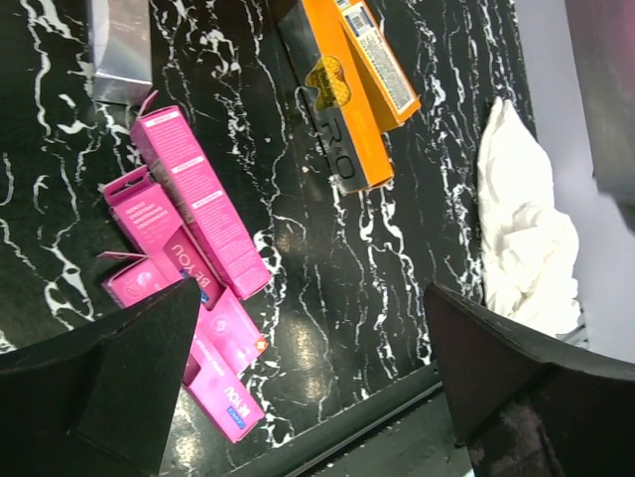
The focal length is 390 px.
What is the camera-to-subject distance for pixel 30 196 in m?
0.270

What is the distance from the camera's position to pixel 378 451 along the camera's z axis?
427mm

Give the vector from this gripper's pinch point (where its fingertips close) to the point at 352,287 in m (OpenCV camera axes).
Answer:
(0.039, 0.031, 0.276)

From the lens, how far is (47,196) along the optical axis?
0.275 m

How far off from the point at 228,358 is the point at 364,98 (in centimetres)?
27.6

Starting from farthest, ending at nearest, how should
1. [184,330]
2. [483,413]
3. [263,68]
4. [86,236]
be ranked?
[263,68] > [86,236] > [184,330] > [483,413]

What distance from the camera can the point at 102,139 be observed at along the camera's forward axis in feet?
0.976

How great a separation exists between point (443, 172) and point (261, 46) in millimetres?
285

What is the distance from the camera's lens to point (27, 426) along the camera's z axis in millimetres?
61

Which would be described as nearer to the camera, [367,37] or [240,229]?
[240,229]

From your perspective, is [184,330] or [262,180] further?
[262,180]

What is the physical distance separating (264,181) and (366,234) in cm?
13.6

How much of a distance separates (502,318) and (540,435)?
0.038 metres

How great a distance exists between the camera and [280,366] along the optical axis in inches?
14.55

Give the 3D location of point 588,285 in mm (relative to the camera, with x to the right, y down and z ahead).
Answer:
(502, 81, 712)

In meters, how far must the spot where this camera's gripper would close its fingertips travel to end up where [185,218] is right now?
0.195

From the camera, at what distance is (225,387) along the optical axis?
0.985 feet

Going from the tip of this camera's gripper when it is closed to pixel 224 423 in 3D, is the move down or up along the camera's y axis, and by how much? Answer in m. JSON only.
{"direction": "down", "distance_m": 0.121}

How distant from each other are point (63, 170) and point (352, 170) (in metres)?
0.248

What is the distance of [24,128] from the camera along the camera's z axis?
10.63 inches

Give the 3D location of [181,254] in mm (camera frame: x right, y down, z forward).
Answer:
(-108, 10, 303)

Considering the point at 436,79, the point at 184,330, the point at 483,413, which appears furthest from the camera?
the point at 436,79

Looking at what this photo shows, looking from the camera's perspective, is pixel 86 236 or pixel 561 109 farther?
pixel 561 109

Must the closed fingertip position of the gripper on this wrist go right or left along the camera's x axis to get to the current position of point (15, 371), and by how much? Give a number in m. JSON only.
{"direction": "left", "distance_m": 0.044}

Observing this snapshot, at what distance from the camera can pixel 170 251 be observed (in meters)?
0.296

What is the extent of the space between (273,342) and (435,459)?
27.4 centimetres

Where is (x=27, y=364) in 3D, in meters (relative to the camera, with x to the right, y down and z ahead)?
(-0.051, 0.021, 0.067)
